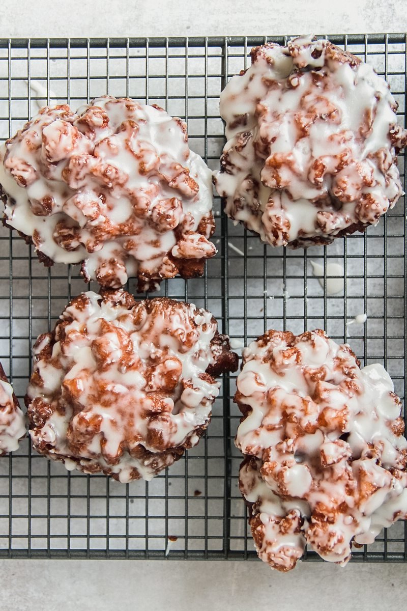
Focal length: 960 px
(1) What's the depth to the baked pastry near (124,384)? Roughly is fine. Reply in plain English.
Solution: The baked pastry near (124,384) sits about 47 cm away.
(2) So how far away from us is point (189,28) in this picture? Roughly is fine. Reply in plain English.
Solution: Around 54 cm.
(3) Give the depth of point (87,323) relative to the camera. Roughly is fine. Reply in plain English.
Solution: It's about 48 cm away.
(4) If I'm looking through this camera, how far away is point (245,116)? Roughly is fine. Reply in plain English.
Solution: That's 48 cm.
